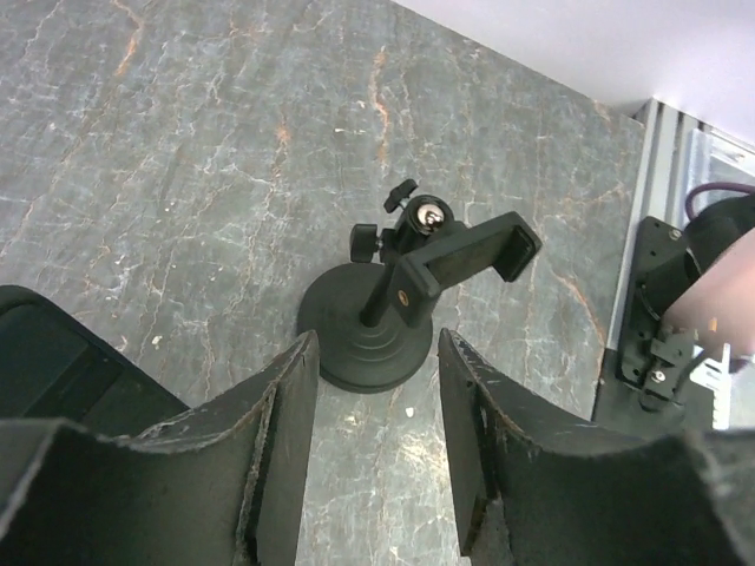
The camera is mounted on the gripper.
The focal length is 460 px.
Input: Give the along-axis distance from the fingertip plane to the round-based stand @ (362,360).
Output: 10.4 centimeters
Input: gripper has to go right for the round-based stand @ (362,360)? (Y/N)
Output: N
